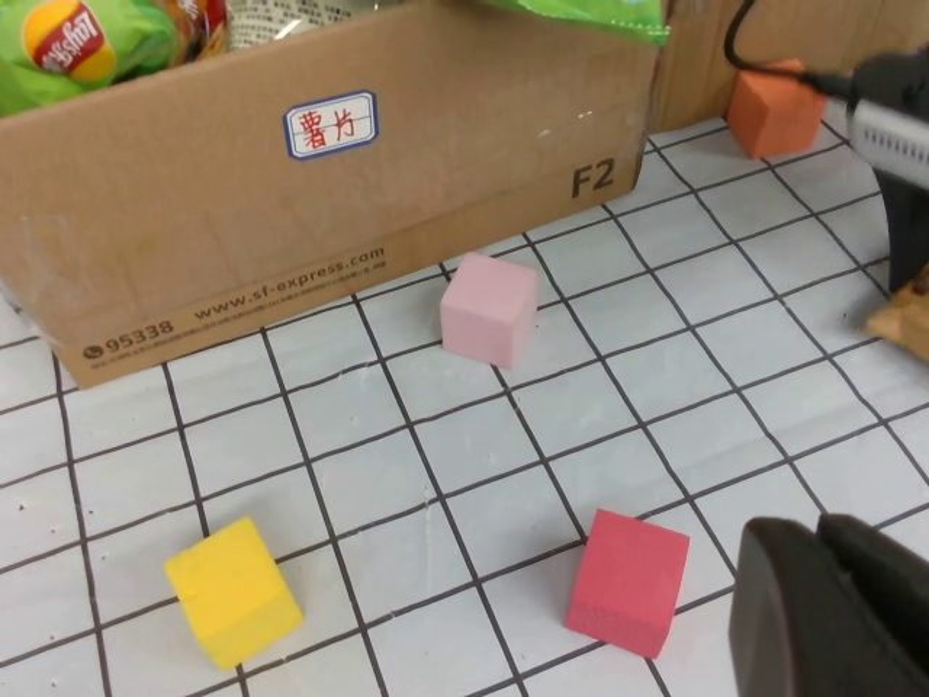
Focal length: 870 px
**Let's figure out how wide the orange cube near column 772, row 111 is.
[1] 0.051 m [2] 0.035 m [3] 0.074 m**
1

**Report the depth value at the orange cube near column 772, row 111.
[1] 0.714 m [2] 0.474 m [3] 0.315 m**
2

